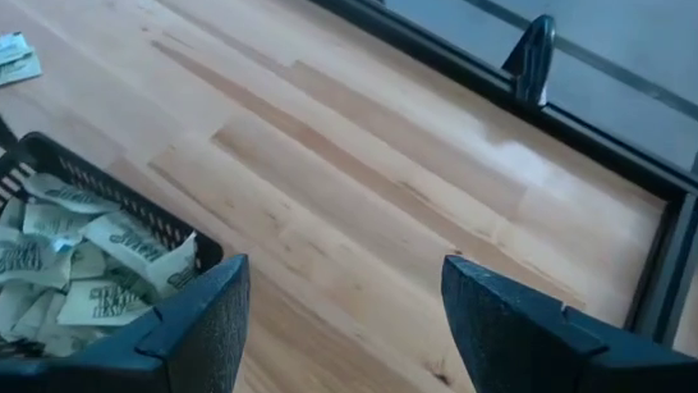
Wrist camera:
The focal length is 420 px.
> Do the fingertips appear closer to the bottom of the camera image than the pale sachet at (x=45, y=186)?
yes
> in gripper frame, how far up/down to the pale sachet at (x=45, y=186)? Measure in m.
0.030 down
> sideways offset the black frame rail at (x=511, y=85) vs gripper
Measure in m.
0.162 to the right
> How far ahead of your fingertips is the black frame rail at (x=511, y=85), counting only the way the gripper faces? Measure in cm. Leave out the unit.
27.8
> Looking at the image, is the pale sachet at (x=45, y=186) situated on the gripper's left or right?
left
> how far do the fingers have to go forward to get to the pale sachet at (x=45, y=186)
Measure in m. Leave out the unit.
0.156
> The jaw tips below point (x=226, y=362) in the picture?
no
